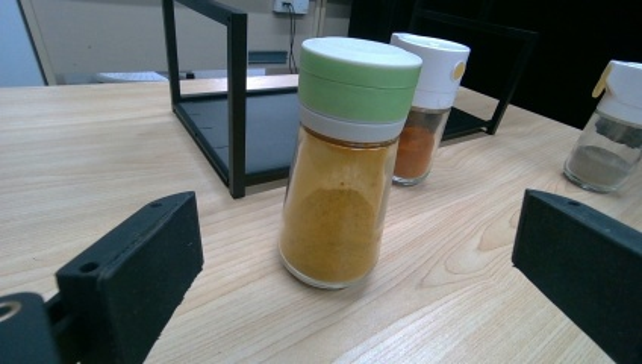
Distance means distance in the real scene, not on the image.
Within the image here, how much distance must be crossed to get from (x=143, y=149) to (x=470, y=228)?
0.326 metres

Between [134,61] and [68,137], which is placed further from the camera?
[134,61]

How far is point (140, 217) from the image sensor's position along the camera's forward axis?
0.076 m

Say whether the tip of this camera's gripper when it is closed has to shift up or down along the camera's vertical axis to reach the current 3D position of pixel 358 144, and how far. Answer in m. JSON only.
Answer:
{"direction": "up", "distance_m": 0.026}

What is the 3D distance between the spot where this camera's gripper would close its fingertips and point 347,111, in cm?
5.3

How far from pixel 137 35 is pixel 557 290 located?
1.696m

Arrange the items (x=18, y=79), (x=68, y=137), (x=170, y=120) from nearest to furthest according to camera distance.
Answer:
(x=68, y=137), (x=170, y=120), (x=18, y=79)

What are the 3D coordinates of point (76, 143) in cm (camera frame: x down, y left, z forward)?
(-4.0, 24.7, 32.9)

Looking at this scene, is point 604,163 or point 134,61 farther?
point 134,61

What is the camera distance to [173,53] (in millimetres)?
384

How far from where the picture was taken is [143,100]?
0.441 metres

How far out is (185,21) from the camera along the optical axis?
57.54 inches

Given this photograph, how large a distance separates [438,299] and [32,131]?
41.8 cm

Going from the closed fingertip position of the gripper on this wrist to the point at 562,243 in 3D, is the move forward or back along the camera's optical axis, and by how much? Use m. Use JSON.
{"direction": "back", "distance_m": 0.035}

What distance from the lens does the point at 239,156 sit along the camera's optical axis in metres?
0.265

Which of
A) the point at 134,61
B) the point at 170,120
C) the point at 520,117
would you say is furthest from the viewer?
the point at 134,61

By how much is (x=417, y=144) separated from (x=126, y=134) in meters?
0.307

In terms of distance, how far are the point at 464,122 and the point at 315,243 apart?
38.2cm

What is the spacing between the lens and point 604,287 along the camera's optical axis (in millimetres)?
69

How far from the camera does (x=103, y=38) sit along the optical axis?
1344mm

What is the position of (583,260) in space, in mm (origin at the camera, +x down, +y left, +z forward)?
(17, -59, 74)

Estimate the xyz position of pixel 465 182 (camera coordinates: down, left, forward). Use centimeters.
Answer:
(0.0, -15.8, 35.8)

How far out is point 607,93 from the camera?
341mm

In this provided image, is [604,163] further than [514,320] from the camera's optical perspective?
Yes

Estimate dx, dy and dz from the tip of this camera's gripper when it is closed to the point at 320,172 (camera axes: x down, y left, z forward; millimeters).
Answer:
(-13, 10, 57)

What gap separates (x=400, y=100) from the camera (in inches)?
5.91

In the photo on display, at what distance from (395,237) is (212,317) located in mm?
149
